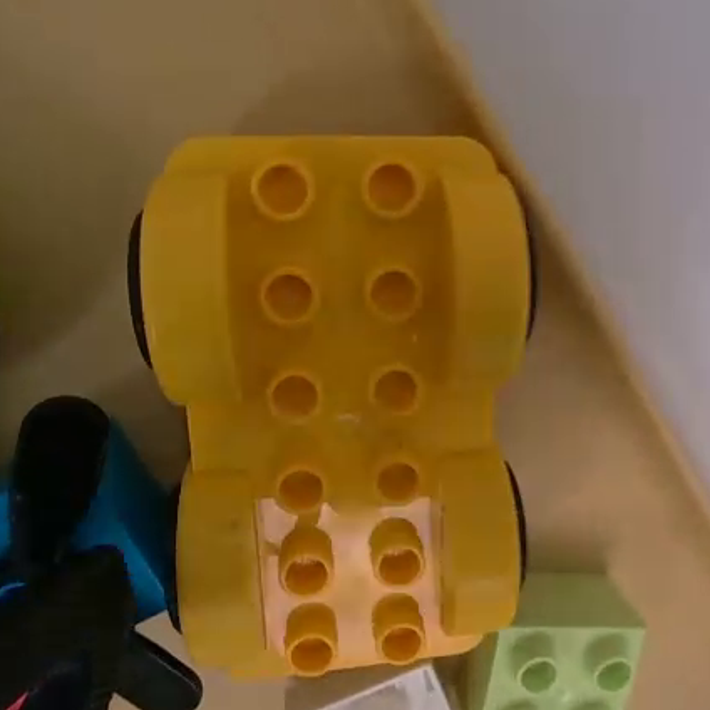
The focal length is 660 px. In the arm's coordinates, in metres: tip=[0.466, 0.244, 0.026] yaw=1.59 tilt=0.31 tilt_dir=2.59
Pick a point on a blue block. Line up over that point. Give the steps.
Blue block: at (128, 513)
Where the gripper would land: (417, 521)
Offset right in the picture ~ -0.049 m
Offset up in the picture ~ 0.002 m
Picture right, in the arm's axes = (cos(yaw), sin(yaw)) = (cos(1.59), sin(1.59)) = (-0.019, 1.000)
Picture up, in the arm's axes = (-sin(yaw), cos(yaw)) = (-1.000, -0.019)
Move = offset right * picture right + offset up * picture up = -0.049 * (-0.019, 1.000) + 0.002 * (-1.000, -0.019) = (-0.001, -0.049) m
New position = tip + move = (0.466, 0.244) + (-0.001, -0.049) = (0.465, 0.195) m
Distance to move = sqrt((-0.001)**2 + (-0.049)**2) = 0.049 m
Lined up already (within 0.02 m)? 0.049 >= 0.02, so no
